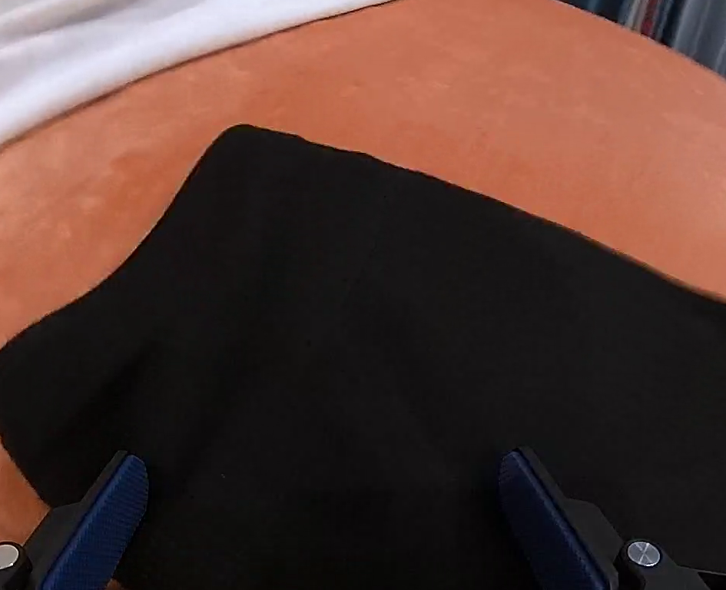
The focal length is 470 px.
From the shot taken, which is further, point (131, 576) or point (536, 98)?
point (536, 98)

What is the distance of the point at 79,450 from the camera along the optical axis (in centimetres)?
11.1

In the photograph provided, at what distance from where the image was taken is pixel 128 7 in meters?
0.32

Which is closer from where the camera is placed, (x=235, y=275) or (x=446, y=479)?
(x=446, y=479)

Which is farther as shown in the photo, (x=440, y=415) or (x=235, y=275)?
(x=235, y=275)

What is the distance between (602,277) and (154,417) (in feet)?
0.53

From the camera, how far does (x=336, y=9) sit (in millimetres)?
494

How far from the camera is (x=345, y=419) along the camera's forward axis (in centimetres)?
12.6

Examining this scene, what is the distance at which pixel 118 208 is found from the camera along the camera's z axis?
0.671 ft

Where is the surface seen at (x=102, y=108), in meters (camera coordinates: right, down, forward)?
(-0.178, -0.134, 0.281)

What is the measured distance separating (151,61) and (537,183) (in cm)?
30.0

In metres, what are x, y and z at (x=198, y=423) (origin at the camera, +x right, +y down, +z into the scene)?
(-0.045, 0.035, 0.122)

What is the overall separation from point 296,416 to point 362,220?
7.6cm

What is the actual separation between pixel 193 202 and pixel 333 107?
0.16 meters

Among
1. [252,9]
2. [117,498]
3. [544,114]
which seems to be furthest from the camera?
[252,9]

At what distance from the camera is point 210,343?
139 mm

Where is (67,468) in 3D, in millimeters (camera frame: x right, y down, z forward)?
(-81, 47, 108)

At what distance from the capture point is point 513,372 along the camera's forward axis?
0.14m

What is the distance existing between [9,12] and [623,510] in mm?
456

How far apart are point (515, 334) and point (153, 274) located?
124 mm

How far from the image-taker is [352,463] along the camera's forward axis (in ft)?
0.39

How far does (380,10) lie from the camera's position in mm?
554

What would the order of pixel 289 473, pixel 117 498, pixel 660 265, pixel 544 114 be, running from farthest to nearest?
pixel 544 114
pixel 660 265
pixel 289 473
pixel 117 498
